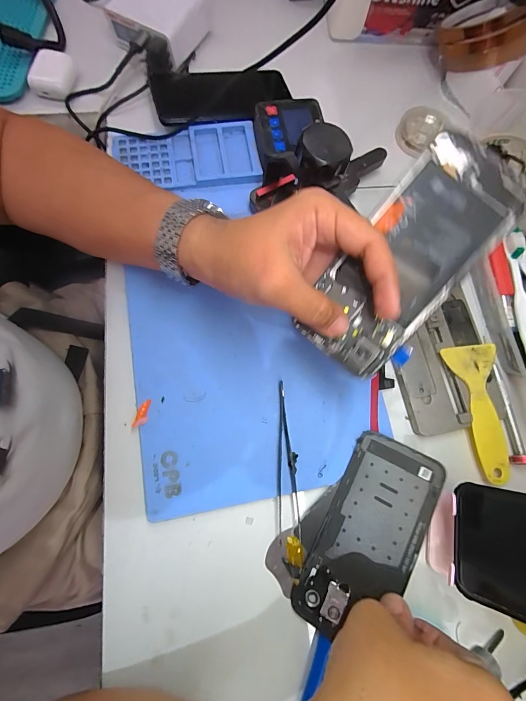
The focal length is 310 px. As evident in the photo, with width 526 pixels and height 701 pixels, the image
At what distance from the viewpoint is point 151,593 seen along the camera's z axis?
248mm

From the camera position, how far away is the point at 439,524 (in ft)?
0.894

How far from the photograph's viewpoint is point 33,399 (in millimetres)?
320

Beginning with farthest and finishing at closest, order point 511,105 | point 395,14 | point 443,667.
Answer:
1. point 395,14
2. point 511,105
3. point 443,667

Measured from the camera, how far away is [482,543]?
227mm

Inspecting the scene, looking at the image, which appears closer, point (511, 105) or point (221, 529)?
point (221, 529)

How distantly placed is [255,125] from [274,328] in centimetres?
21.6

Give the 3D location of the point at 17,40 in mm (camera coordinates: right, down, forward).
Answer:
(-264, -334, 338)

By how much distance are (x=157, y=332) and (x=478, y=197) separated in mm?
266

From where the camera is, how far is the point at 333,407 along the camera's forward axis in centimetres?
28.7

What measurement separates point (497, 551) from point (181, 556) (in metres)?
0.234

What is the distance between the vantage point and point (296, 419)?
0.282 metres

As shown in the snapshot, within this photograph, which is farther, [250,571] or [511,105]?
[511,105]

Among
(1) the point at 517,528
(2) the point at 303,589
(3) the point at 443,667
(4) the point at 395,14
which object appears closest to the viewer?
(3) the point at 443,667

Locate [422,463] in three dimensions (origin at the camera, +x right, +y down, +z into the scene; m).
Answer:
(0.134, 0.095, 0.264)

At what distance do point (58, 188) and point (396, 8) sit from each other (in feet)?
1.446

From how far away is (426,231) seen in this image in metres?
0.205

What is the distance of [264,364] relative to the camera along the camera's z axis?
0.953 ft

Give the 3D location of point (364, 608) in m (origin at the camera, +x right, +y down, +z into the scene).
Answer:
(0.060, 0.152, 0.185)

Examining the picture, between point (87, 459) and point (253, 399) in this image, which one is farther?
point (87, 459)

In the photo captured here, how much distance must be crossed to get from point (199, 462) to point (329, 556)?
0.131 meters

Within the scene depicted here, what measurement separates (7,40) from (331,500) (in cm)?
56.9

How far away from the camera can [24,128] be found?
0.268 m
